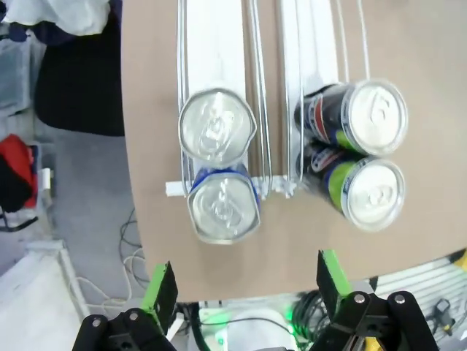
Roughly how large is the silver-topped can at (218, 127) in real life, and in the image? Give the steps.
Real size ~ 4.9 cm
Endpoints: (183, 107), (248, 145)
Size in the image = sqrt((248 - 183)**2 + (145 - 107)**2) = 75 px
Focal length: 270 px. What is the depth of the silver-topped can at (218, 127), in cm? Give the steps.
Distance = focal length * real size / size in the image = 270 * 4.9 / 75 = 17.6 cm
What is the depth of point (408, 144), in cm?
32.3
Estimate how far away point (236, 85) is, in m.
0.290
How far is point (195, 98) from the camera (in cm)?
16.1
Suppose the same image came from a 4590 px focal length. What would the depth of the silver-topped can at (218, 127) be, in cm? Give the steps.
Distance = focal length * real size / size in the image = 4590 * 4.9 / 75 = 299.9 cm
